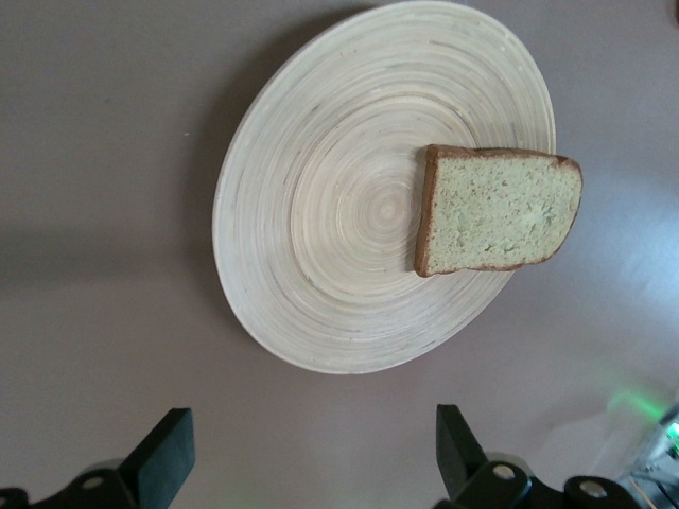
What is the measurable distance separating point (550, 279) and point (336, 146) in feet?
1.196

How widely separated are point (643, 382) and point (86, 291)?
1.000m

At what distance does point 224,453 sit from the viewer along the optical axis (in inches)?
16.14

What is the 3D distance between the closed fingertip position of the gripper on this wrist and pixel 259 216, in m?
0.160

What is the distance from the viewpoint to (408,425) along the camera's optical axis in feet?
1.743

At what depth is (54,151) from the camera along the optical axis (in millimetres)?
239

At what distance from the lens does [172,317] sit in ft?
1.053

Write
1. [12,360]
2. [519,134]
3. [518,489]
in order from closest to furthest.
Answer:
[518,489] < [12,360] < [519,134]

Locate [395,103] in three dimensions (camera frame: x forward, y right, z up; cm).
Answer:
(30.2, 3.9, 11.5)

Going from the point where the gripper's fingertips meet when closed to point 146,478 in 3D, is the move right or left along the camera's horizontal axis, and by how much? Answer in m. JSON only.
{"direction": "left", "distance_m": 0.046}

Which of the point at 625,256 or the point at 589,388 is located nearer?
the point at 625,256

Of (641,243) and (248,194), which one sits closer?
(248,194)

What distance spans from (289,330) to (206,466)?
0.189m

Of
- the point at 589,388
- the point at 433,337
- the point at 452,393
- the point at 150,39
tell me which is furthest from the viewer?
the point at 589,388

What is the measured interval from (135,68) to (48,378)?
0.227 m

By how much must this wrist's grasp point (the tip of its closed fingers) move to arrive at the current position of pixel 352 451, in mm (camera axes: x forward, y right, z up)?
(339, 23, -174)

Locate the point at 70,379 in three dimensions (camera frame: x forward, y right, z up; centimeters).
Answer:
(30.5, -20.4, -9.0)

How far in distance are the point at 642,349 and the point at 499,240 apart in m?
0.596

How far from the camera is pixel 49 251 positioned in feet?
0.858

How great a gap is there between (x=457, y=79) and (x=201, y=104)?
186 mm

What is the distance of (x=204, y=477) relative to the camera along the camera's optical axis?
412 mm

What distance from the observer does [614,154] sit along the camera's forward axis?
0.466m

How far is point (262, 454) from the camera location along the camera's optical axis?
1.428 ft

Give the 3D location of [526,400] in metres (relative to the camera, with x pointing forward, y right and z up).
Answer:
(0.644, 0.290, -0.223)

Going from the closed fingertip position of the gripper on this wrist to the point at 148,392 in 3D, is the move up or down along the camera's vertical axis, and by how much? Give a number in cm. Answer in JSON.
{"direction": "down", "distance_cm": 4.9}

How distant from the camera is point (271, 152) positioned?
0.267 m

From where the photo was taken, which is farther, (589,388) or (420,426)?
(589,388)
